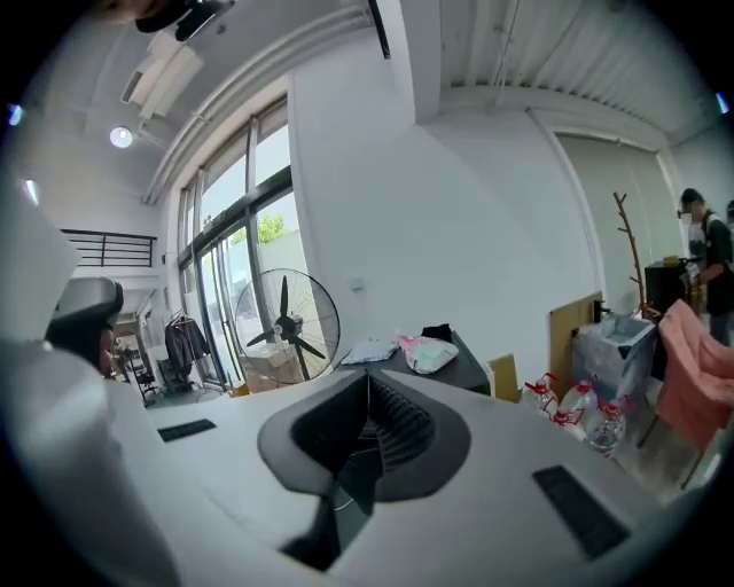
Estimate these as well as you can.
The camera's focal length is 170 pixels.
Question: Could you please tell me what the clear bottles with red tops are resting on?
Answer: The floor

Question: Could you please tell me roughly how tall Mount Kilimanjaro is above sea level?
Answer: About 5,895 metres

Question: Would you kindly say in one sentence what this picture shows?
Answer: It shows a fisheye view from a robot's gripper of a white-walled indoor space with large windows, a fan, a table and assorted items.

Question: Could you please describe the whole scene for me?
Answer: This is a wide fisheye view of a bright room with white walls, tall windows and a large black fan. A dark gripper with pale surfaces around it fills the foreground, and a dark table with plastic bags on it stands behind. On the right are clear bottles with red tops, a bin, a salmon-pink cloth and a person in dark clothing.

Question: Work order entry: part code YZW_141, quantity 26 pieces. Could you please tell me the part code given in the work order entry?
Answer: YZW_141

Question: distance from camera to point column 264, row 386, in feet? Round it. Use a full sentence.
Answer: Seen from the camera, point column 264, row 386 lies at a depth of 6 ft.

